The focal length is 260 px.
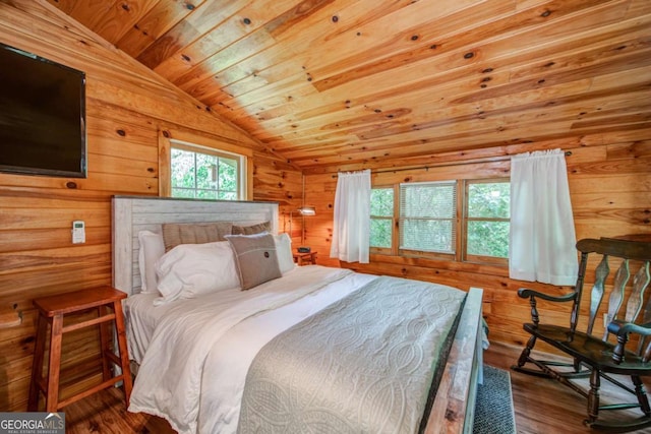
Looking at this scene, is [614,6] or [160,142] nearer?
[614,6]

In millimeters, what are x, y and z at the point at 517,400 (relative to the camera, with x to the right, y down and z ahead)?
(1323, 1270, 1808)

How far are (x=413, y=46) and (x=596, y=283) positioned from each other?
7.19 ft

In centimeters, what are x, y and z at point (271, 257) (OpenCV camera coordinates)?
(-45, 34, 218)

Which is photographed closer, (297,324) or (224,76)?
(297,324)

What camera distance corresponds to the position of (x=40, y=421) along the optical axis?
1.40 meters

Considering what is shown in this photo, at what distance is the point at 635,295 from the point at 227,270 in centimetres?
291

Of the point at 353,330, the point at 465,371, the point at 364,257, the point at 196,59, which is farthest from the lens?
the point at 364,257

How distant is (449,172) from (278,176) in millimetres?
2091

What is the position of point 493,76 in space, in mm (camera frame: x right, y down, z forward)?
(1148, -958, 1787)

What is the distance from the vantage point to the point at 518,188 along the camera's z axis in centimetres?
248

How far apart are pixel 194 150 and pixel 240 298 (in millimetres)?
1636

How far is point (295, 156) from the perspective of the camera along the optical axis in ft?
11.5

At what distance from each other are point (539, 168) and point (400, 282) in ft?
5.45

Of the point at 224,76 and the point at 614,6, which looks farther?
the point at 224,76

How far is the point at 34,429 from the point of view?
4.52ft

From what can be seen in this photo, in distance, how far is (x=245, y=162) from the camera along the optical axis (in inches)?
119

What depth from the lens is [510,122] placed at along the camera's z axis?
2207 millimetres

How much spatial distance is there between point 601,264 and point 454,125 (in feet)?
5.11

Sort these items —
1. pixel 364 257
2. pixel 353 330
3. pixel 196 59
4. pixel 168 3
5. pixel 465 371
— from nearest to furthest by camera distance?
pixel 465 371, pixel 353 330, pixel 168 3, pixel 196 59, pixel 364 257

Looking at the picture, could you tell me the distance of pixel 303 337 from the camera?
117 centimetres

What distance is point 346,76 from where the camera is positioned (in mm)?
1986

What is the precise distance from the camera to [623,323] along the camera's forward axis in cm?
173
